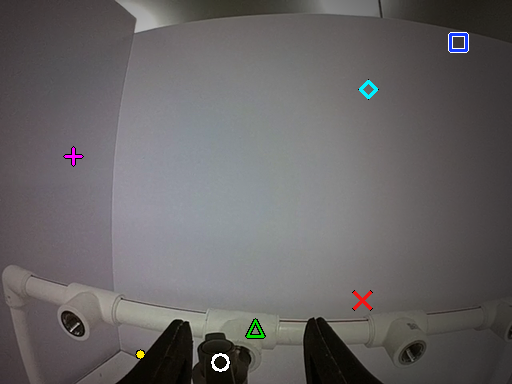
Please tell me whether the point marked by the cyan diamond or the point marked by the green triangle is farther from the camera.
point marked by the cyan diamond

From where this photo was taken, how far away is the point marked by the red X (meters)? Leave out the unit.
0.517

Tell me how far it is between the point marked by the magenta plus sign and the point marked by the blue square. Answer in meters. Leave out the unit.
0.929

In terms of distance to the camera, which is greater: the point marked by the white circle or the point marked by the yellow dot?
point marked by the yellow dot

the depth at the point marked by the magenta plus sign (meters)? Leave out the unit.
0.523

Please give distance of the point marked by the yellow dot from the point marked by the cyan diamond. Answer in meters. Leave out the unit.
0.896

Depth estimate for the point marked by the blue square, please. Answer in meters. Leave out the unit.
0.450

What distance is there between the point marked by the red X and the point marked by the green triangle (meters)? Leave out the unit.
0.403

